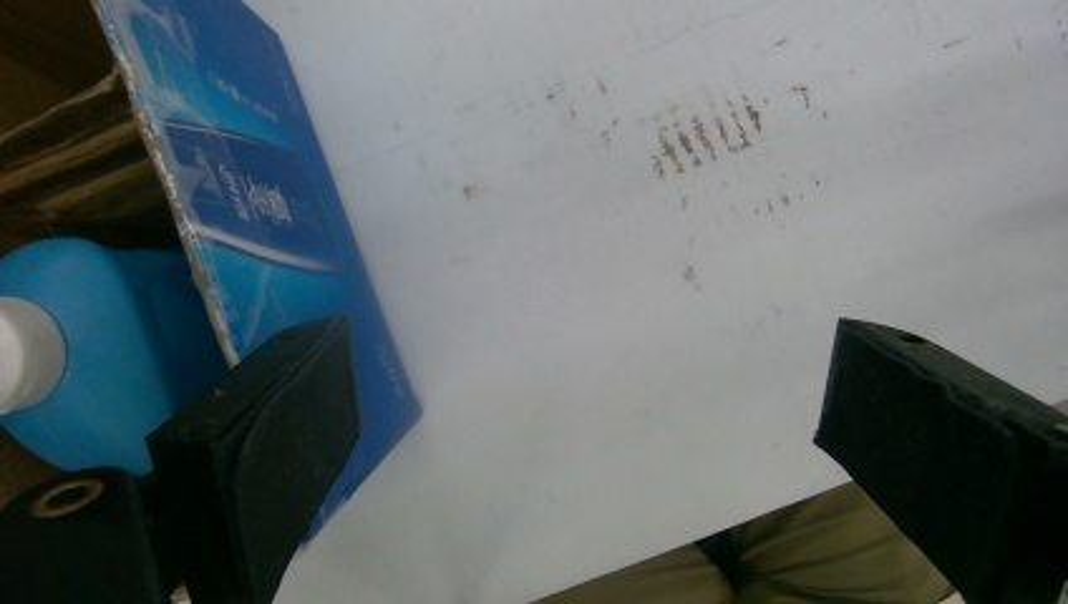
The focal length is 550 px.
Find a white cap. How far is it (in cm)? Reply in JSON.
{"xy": [31, 338], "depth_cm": 14.8}
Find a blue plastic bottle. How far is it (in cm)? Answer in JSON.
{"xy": [109, 346], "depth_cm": 16.7}
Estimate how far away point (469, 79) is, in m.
0.329
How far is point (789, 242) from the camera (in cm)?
33.8
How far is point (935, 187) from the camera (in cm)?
33.8
